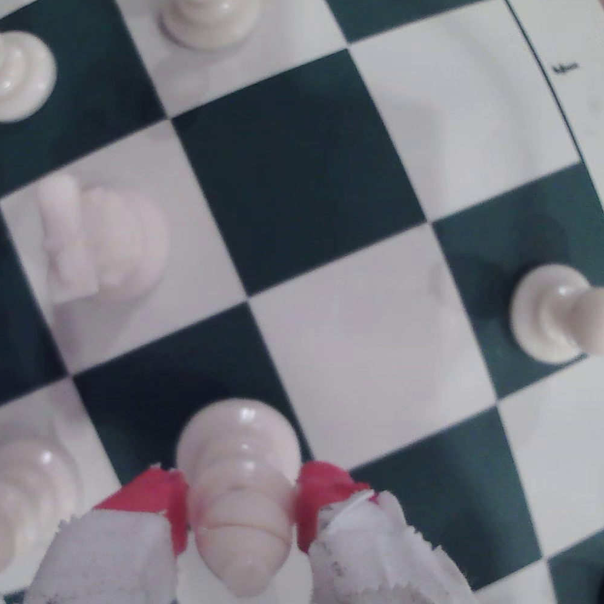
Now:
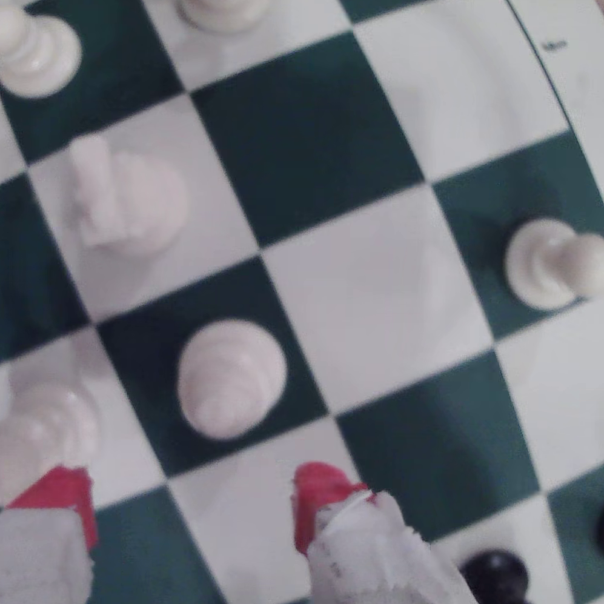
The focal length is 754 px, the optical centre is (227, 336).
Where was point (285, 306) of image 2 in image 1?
[273, 357]
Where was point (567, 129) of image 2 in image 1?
[578, 161]
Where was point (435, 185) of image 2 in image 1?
[436, 224]
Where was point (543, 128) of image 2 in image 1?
[552, 160]
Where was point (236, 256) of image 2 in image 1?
[221, 303]
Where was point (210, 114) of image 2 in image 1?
[192, 143]
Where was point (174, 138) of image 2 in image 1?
[154, 169]
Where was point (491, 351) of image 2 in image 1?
[494, 408]
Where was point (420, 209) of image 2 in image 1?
[420, 251]
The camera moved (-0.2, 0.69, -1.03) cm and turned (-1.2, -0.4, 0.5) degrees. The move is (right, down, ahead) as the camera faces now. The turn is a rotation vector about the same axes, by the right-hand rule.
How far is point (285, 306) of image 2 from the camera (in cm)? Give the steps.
In image 1: (273, 357)
Lens distortion: small
Corrected for the turn = (273, 357) rotated by (1.2, 0.4, -0.5) degrees = (278, 341)
Shift in y = 341 - 306 = 35 px
Pixels from centre = 341 - 336 = 5 px
Depth = (focal length × move down - pixels from centre × move ahead) / shift = (754 × 0.69 - 5 × (-1.03)) / 35 = (520.26 - (-5.15)) / 35 = 525.41 / 35 = 15.0 cm
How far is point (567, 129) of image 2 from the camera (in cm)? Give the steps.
In image 1: (578, 161)
Lens distortion: too large to triangulate
Estimated depth ≈ 14.2 cm
